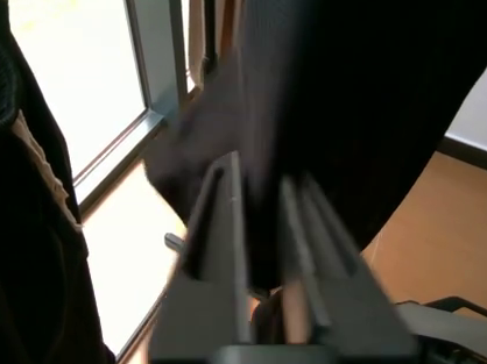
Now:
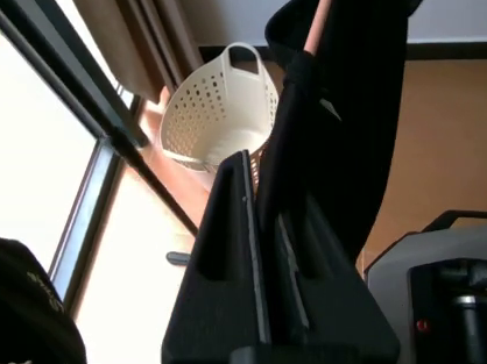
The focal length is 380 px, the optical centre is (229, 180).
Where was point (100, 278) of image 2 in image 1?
[92, 232]
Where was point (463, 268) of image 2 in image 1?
[451, 358]
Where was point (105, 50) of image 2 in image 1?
[193, 33]
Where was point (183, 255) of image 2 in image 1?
[179, 239]
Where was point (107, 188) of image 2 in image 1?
[135, 156]
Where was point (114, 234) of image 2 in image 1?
[123, 198]
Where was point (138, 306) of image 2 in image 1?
[116, 272]
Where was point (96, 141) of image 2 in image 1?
[144, 109]
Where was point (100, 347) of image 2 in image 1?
hidden
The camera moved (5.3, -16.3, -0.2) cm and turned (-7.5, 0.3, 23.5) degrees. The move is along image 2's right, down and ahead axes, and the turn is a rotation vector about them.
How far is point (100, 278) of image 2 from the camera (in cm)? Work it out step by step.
Same point in image 1: (92, 232)
Lens distortion: small
Without the rotation = (92, 232) rotated by (7.5, -0.3, -23.5) degrees = (114, 233)
Parallax in y = 233 - 278 = -45 px
Pixels from centre = 233 - 180 = 53 px
Depth = (focal length * move down - pixels from centre * move ahead) / parallax = (380 * (-16.3) - 53 * (-0.2)) / (-45) = (-6194 - (-10.6)) / (-45) = -6183.4 / (-45) = 137.4 cm
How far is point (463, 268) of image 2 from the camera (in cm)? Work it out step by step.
Same point in image 1: (451, 358)
Lens distortion: small
Without the rotation = (451, 358) rotated by (7.5, -0.3, -23.5) degrees = (482, 205)
Parallax in y = 205 - 268 = -63 px
Pixels from centre = 205 - 180 = 25 px
Depth = (focal length * move down - pixels from centre * move ahead) / parallax = (380 * (-16.3) - 25 * (-0.2)) / (-63) = (-6194 - (-5)) / (-63) = -6189 / (-63) = 98.2 cm
